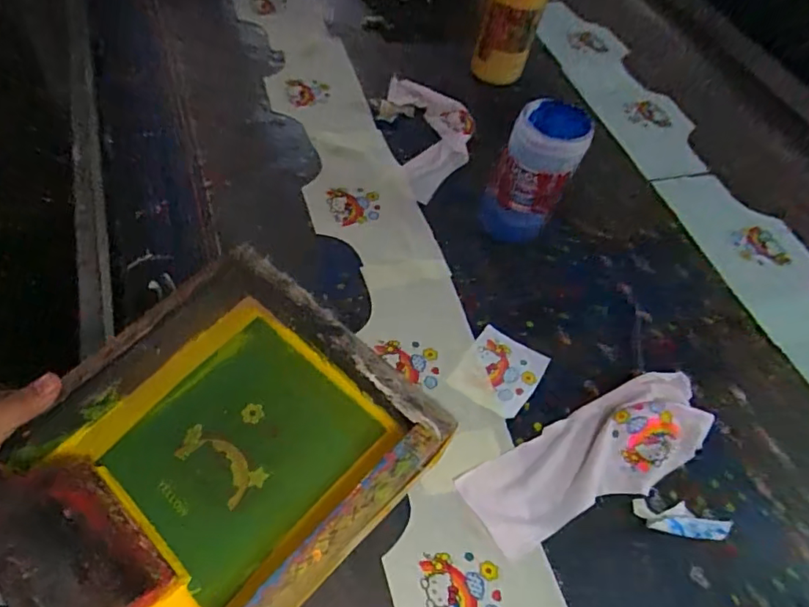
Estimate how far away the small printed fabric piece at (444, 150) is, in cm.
88.6
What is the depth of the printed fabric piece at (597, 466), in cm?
60.1
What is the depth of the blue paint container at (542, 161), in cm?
72.8
